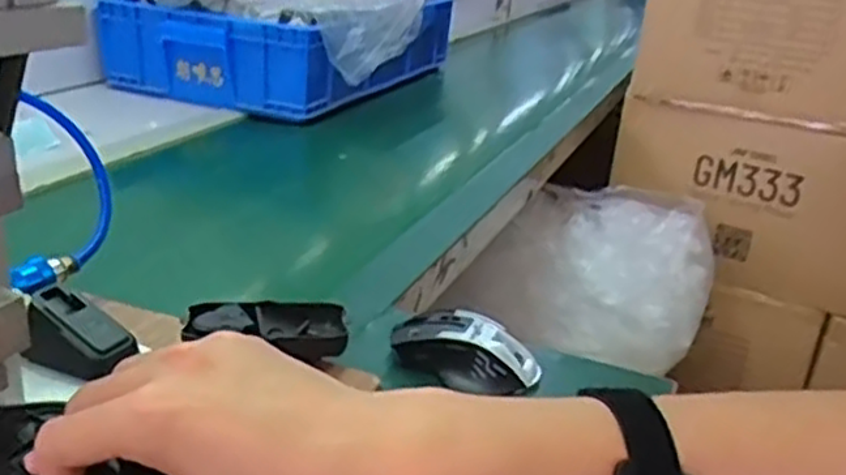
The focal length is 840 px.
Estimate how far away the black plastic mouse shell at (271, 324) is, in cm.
59.3
